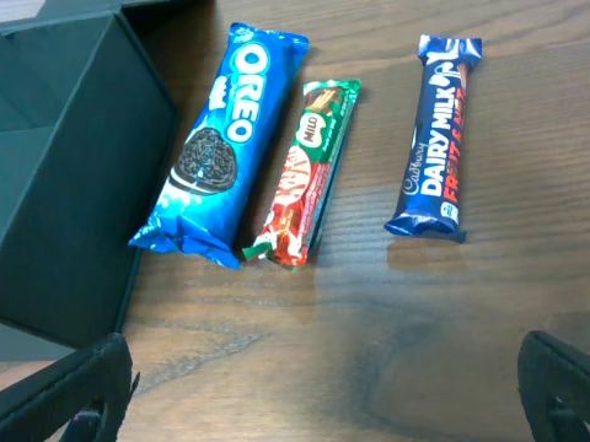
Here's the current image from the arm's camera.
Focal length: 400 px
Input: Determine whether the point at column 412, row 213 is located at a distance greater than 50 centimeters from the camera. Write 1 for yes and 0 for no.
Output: 0
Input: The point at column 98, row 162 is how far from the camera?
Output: ~19.8 centimeters
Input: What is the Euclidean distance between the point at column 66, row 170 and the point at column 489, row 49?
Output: ~26.5 centimeters
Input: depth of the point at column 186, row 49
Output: ~34.0 centimeters
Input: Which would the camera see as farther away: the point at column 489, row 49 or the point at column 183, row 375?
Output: the point at column 489, row 49
